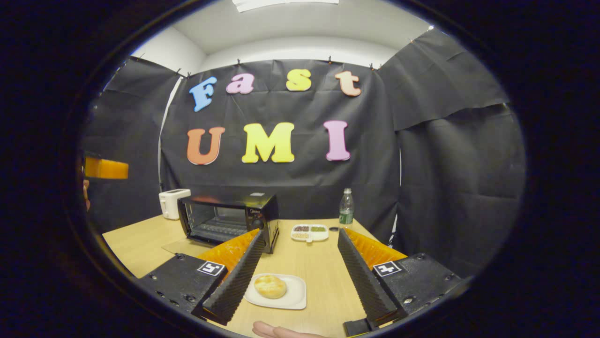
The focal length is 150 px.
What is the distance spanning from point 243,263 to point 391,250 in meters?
0.114

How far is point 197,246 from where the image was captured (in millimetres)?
400

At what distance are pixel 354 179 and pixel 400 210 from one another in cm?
39.9

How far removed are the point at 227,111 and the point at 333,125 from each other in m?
0.787

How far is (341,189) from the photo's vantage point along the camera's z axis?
0.929 m

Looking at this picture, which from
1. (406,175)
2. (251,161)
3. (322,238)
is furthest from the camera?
(251,161)

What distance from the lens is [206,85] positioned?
927 mm

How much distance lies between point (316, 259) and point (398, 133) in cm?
96.6

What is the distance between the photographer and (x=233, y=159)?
0.936 meters

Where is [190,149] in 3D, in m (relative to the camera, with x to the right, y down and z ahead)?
(-0.814, -0.181, 0.875)

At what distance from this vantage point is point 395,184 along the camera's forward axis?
33.18 inches

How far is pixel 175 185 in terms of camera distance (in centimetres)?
82.4

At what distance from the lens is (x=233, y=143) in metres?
0.945

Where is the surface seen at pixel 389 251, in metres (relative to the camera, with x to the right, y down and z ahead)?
(0.070, 0.071, 0.086)

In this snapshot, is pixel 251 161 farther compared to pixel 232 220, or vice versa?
pixel 251 161

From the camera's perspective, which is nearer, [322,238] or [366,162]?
[322,238]

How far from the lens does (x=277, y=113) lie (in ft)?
3.218
